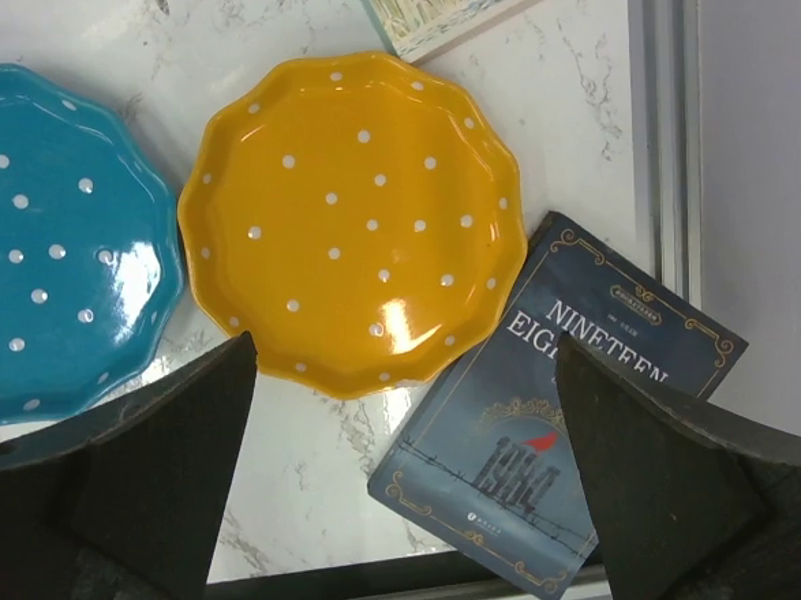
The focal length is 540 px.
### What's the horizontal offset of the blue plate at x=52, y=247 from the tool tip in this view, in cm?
20.1 cm left

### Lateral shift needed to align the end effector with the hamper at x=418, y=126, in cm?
no hamper in view

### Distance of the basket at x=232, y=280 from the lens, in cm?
not found

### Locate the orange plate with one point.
x=354, y=221

